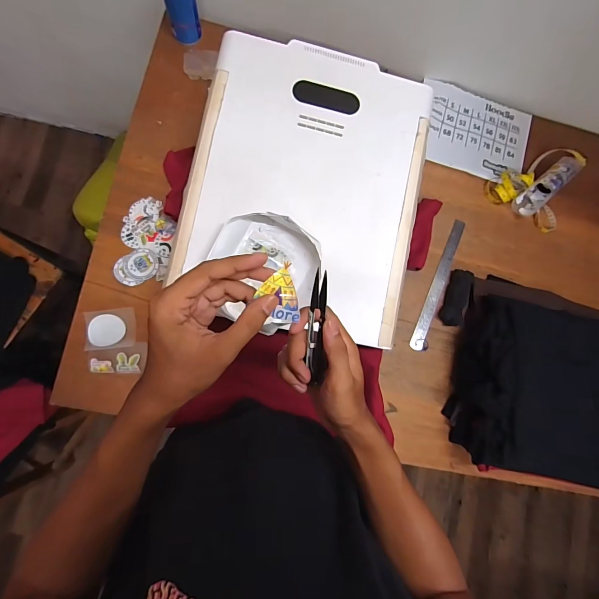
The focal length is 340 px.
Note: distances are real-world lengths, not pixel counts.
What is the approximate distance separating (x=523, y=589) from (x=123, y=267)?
2132mm

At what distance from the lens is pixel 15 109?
1.502 m

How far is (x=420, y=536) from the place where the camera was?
1.192 ft

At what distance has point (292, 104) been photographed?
0.598 meters

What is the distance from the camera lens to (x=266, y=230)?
570mm

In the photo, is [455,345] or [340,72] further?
[455,345]

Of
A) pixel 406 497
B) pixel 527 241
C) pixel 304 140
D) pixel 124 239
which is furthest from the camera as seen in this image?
pixel 527 241

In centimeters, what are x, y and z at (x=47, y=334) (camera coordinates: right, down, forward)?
(-78.8, 11.1, 105.1)

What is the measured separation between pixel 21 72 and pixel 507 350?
2109mm

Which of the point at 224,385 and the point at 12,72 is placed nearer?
the point at 224,385

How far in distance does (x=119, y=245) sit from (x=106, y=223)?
0.177 feet

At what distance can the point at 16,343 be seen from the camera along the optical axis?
968mm

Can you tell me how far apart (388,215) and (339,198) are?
94 millimetres

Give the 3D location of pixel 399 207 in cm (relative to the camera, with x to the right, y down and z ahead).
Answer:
(17.9, -16.5, 60.3)

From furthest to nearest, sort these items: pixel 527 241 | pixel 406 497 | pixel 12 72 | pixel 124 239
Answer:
pixel 12 72 → pixel 527 241 → pixel 124 239 → pixel 406 497

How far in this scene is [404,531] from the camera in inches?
14.41

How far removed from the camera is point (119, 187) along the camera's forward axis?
716 millimetres

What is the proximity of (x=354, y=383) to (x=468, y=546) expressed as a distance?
5.725 feet

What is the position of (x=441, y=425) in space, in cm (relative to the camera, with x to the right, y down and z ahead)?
(31.7, 28.1, 74.8)

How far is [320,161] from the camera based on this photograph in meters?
0.602

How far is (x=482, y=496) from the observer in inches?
61.08

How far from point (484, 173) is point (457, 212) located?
0.123 m

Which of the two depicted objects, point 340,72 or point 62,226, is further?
point 62,226
